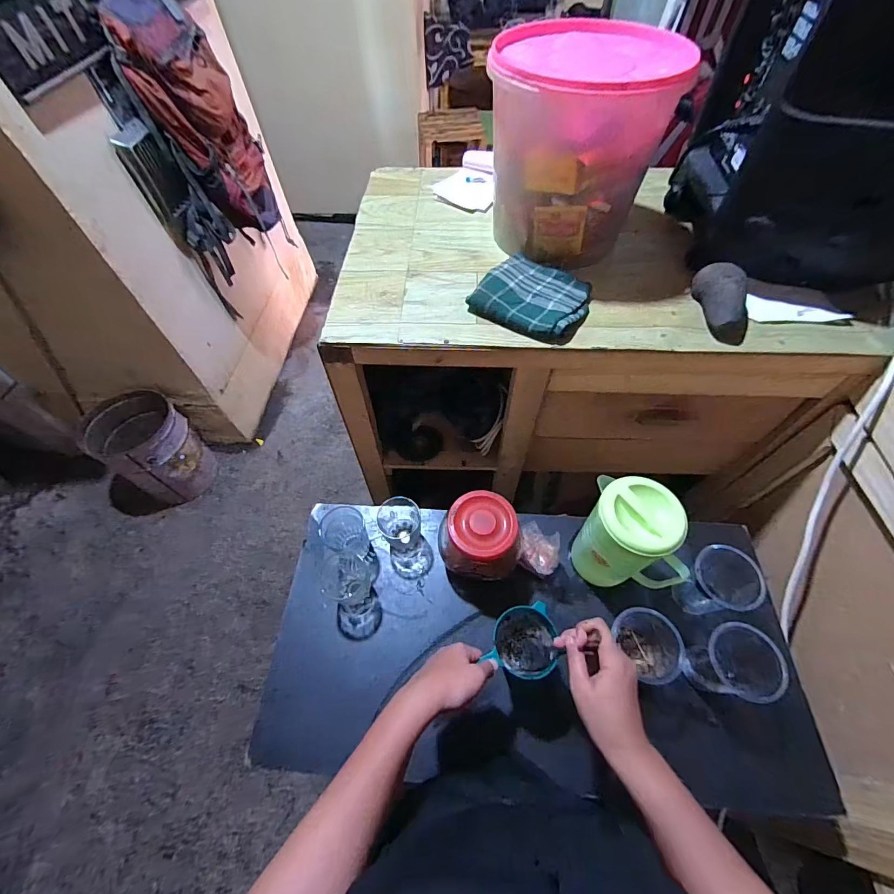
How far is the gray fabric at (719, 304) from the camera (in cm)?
56.8
